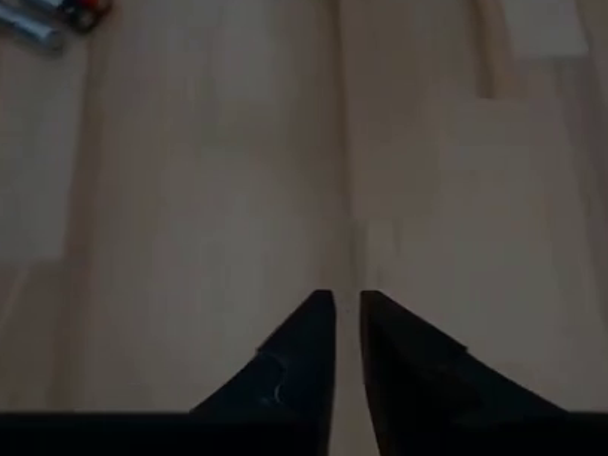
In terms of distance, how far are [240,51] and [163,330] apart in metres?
0.149

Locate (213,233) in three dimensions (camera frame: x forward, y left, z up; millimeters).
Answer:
(227, 43, -2)

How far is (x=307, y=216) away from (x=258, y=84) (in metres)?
0.077

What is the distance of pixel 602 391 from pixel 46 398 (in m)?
0.240

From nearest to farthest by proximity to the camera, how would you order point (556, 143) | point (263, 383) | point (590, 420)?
point (590, 420) → point (263, 383) → point (556, 143)

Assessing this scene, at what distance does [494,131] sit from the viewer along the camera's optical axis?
244 mm

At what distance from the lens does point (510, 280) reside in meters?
0.222

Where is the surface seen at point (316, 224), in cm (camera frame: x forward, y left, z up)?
(22.9, -0.6, 0.2)

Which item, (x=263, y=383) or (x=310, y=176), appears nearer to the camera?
(x=263, y=383)

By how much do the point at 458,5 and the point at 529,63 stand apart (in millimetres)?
51

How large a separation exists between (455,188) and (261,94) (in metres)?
0.109

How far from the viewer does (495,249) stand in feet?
0.741

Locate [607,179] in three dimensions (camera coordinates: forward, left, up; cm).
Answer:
(23.7, -15.0, 2.4)

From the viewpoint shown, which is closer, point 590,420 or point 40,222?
point 590,420

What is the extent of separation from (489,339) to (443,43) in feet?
0.510

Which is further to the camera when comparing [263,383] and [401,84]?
[401,84]

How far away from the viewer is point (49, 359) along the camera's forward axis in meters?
0.209

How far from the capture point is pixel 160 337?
0.213 m

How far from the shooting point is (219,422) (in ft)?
0.109

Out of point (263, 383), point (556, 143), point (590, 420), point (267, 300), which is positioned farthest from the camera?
point (556, 143)

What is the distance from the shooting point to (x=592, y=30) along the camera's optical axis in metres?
0.262

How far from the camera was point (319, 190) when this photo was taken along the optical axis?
234mm

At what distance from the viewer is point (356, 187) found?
0.234 metres
